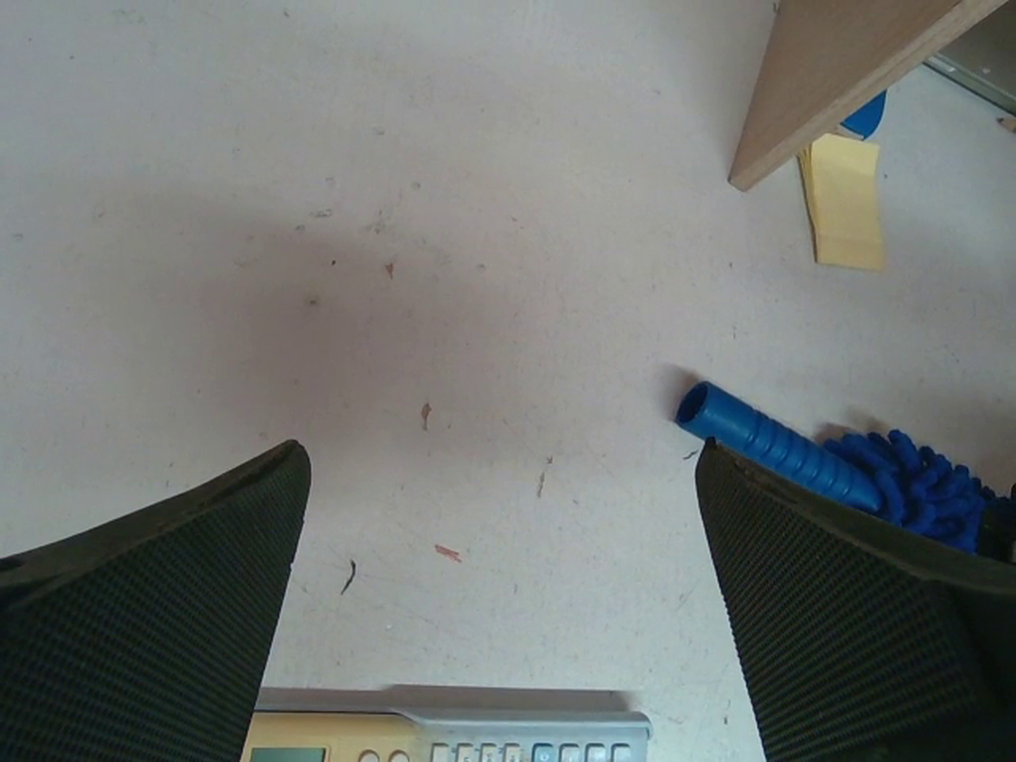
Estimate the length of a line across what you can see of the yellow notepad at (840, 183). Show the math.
Real size: about 7.4 cm
Edge pixels: (838, 136), (844, 265)
Size in the image = sqrt((844 - 838)^2 + (265 - 136)^2) = 129 px
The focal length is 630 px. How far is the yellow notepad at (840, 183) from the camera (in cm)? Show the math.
Depth = focal length * real size / size in the image = 630 * 7.4 / 129 = 36.1 cm
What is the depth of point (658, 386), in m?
0.29
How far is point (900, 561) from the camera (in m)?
0.08
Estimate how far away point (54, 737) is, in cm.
6.9
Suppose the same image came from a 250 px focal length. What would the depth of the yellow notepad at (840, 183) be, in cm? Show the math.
Depth = focal length * real size / size in the image = 250 * 7.4 / 129 = 14.3 cm
